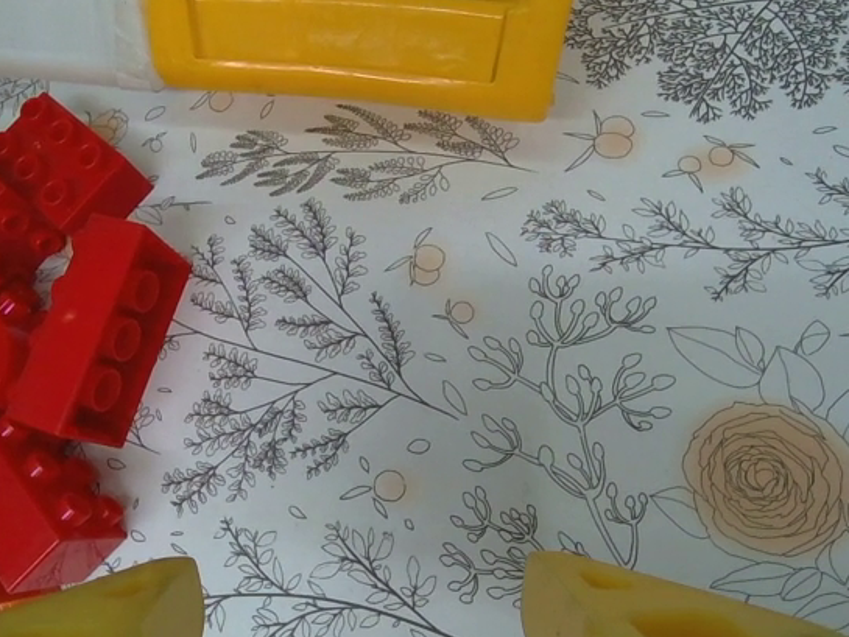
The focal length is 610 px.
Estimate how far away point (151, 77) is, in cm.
18.9
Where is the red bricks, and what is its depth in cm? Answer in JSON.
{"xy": [86, 352], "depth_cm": 16.7}
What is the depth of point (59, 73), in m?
0.199
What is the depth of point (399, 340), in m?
0.183
